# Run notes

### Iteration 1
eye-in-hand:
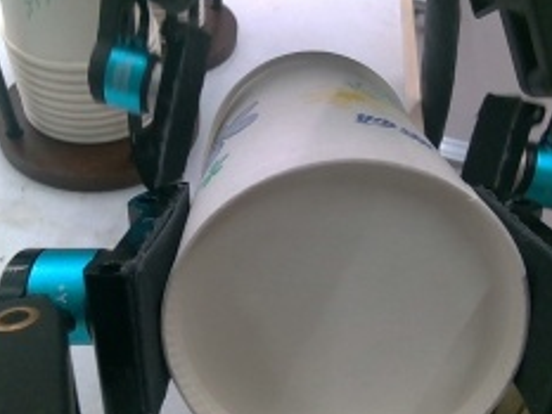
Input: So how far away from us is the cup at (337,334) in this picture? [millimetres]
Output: 79
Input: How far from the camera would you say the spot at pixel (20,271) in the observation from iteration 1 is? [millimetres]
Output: 83

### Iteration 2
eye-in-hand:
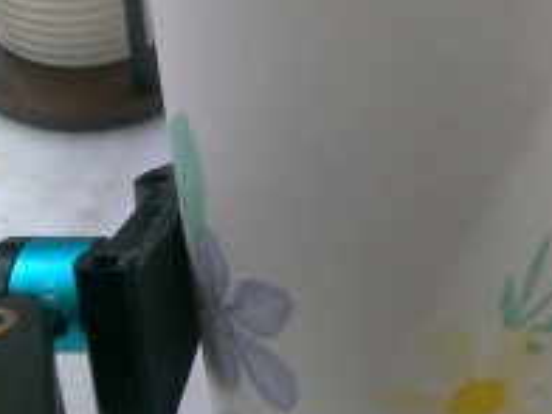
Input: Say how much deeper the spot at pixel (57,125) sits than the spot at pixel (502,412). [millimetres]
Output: 162
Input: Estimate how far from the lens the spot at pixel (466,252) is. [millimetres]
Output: 61
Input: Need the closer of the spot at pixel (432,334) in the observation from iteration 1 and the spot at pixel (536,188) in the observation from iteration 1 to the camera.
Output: spot at pixel (432,334) in the observation from iteration 1
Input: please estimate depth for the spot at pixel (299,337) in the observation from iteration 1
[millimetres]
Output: 79
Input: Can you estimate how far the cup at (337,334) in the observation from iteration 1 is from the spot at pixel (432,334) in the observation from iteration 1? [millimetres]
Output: 15
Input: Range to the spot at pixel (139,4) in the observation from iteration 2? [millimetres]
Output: 205
